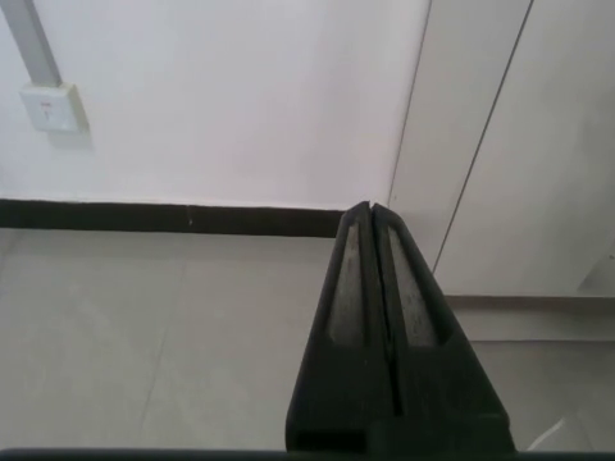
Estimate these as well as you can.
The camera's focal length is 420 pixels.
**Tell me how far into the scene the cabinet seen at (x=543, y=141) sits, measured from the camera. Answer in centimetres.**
Approx. 49.4 centimetres

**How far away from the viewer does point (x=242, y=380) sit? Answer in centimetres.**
Approx. 73.8 centimetres

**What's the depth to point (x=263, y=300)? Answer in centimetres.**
Approx. 85.1 centimetres

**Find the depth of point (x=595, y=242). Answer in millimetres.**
Approx. 631 millimetres

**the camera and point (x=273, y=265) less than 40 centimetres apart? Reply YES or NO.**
NO

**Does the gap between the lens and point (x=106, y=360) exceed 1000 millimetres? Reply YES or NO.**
NO

